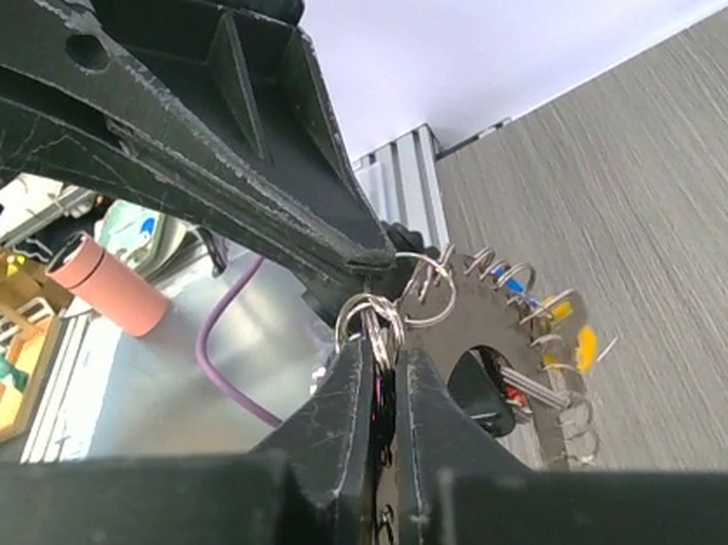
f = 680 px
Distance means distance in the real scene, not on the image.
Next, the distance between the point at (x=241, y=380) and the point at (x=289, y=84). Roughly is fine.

Roughly 0.53 metres.

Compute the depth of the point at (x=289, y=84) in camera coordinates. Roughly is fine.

Roughly 0.20 metres.

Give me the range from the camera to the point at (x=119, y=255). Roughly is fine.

Roughly 0.99 metres.

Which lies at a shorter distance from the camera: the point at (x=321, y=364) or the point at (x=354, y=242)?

The point at (x=354, y=242).

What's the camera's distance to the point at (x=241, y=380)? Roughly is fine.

Roughly 0.70 metres.

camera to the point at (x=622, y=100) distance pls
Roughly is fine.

Roughly 0.63 metres.

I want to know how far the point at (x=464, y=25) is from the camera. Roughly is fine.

Roughly 0.71 metres.

